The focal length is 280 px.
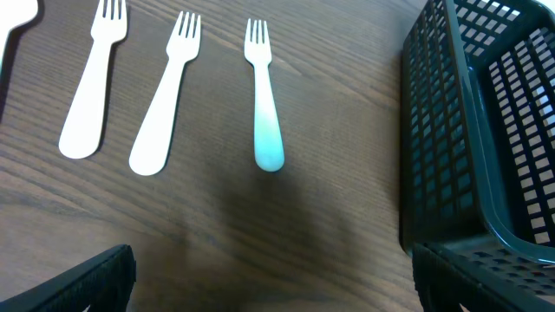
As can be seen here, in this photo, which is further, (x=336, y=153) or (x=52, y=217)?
(x=336, y=153)

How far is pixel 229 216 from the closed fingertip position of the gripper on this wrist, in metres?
0.098

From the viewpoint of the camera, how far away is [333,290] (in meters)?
0.180

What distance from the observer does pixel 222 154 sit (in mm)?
209

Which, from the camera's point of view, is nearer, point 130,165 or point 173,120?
point 130,165

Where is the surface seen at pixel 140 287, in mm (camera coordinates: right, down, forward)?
(-77, 73, 156)

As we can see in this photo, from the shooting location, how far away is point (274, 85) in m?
0.257

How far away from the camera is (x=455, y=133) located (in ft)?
0.576

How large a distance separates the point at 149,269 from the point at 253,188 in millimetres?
82

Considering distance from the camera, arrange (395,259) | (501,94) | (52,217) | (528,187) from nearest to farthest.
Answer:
(52,217) → (395,259) → (528,187) → (501,94)

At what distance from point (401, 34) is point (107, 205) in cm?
37.2

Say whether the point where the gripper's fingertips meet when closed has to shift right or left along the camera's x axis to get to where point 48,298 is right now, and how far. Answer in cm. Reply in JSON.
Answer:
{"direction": "left", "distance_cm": 5.0}

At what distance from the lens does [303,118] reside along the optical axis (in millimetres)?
246

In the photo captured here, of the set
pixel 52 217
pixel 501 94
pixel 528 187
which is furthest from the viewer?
pixel 501 94

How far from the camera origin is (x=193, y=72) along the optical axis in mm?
241

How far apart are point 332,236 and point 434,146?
0.315 ft

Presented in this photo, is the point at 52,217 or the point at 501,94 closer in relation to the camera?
the point at 52,217

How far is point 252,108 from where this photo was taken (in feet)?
0.778

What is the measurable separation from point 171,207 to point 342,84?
0.645 ft

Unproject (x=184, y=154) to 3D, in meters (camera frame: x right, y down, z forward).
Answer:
(-0.068, -0.001, 0.201)

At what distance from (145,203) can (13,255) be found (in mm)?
68

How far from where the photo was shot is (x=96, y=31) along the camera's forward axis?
23.4 cm

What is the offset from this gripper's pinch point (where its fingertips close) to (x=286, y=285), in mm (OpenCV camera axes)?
(5, 47, 80)

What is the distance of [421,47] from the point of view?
271 mm

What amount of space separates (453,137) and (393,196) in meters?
0.070

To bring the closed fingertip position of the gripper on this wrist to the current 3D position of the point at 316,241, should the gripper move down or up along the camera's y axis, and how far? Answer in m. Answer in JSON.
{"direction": "down", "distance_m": 0.025}

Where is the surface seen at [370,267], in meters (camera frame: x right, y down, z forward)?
(0.063, 0.077, 0.194)
